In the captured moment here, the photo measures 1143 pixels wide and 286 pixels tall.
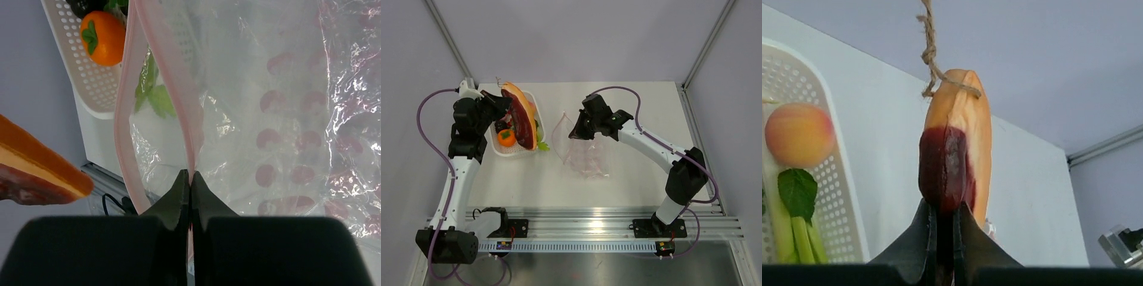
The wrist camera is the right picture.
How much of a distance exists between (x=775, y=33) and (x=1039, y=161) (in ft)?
2.19

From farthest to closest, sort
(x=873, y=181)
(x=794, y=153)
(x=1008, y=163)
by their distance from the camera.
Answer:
(x=1008, y=163) > (x=873, y=181) > (x=794, y=153)

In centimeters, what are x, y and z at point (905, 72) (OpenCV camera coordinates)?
(-9.6, -14.2, 67.9)

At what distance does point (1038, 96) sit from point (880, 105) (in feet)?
1.23

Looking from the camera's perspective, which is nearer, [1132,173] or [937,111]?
[937,111]

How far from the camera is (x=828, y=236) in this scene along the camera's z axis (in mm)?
408

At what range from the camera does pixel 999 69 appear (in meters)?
0.68

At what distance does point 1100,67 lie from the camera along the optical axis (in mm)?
694

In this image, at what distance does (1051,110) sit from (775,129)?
64.9 centimetres

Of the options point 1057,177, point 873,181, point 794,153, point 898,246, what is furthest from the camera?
point 1057,177

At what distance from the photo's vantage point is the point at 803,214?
38.5cm

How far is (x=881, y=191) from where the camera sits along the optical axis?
524 mm

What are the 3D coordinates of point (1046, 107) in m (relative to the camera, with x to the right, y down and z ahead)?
(0.229, -0.087, 0.812)

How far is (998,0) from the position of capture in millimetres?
542

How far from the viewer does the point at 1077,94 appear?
0.77 metres

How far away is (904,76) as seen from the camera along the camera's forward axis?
0.67 meters

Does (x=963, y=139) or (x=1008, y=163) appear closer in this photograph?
(x=963, y=139)

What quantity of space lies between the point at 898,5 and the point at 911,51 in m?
0.10

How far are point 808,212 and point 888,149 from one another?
0.649 feet

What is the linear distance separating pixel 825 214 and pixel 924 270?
38.4 centimetres

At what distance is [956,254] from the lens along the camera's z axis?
85 mm

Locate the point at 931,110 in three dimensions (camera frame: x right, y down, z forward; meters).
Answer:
(-0.008, -0.013, 0.132)

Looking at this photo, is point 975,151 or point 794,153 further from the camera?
point 794,153
